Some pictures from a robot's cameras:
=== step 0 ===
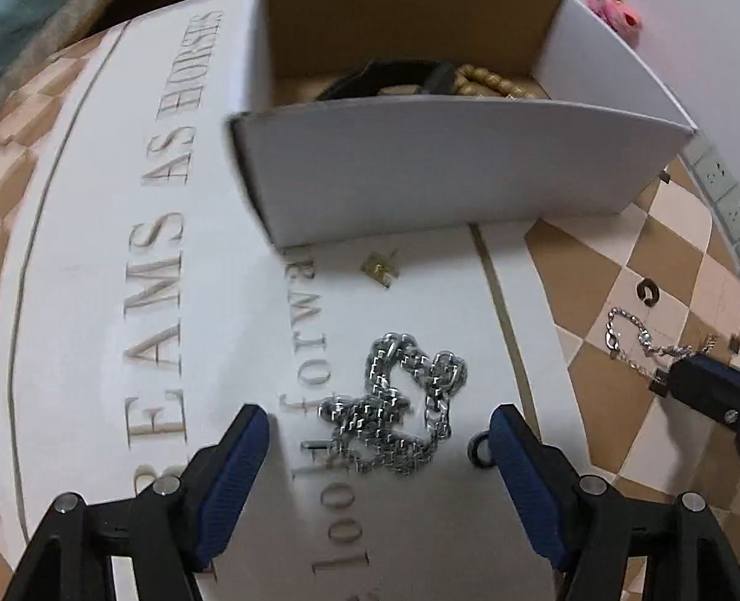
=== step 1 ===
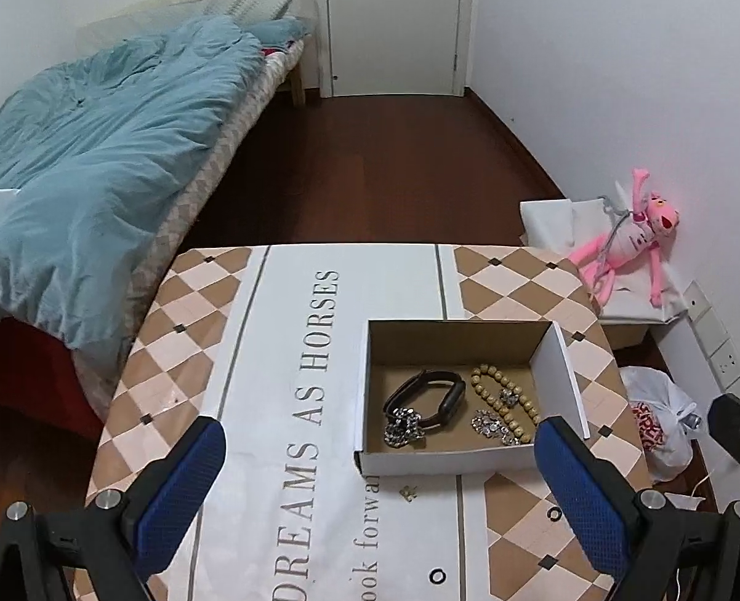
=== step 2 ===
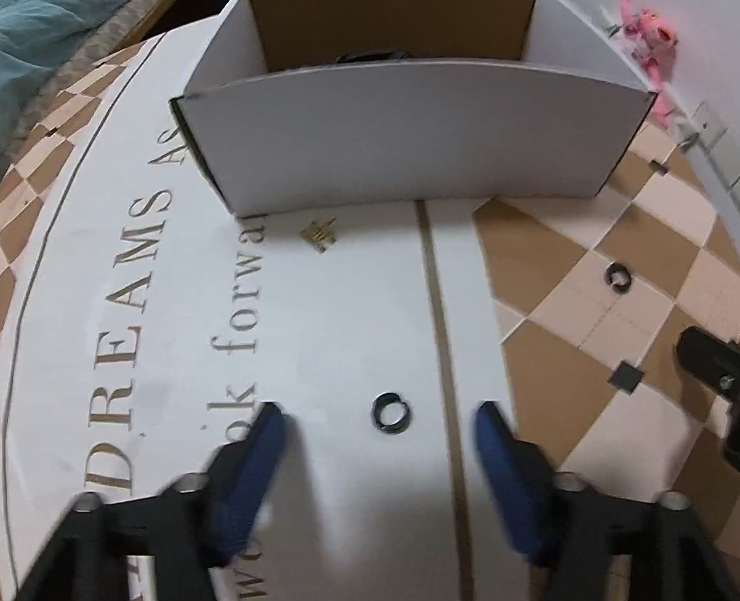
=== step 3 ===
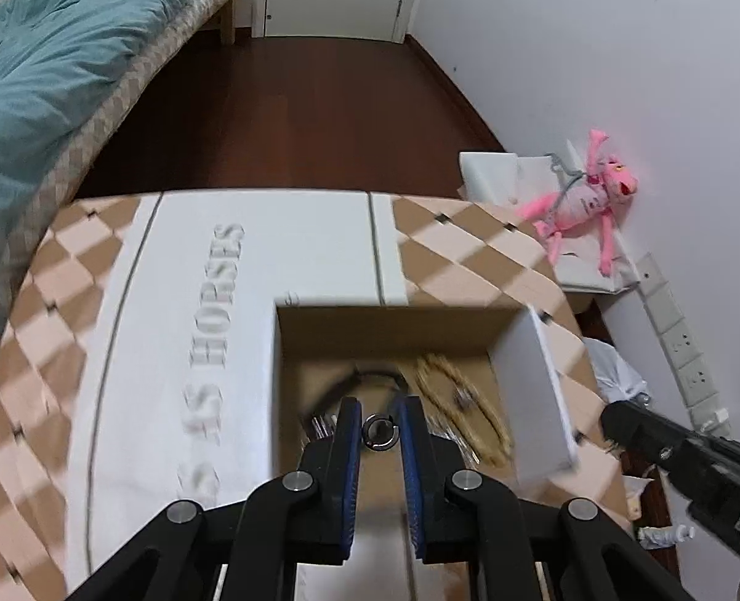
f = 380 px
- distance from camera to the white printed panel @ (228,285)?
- 12 inches.
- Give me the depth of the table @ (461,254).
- 14 inches.
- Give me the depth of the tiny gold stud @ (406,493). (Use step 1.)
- 11 inches.
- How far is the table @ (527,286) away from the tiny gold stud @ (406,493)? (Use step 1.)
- 12 inches.
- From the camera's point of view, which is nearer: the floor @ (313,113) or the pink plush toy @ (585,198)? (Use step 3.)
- The pink plush toy.
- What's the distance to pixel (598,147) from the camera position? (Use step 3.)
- 28 inches.
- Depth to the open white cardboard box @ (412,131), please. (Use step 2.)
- 5 inches.
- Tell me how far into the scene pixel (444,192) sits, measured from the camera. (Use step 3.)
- 45 inches.
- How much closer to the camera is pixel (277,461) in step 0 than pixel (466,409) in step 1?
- 9 inches.
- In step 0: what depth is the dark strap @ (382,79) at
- 7 inches.
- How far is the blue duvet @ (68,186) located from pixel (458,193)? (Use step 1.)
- 51 inches.
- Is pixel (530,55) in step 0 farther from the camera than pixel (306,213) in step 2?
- Yep.
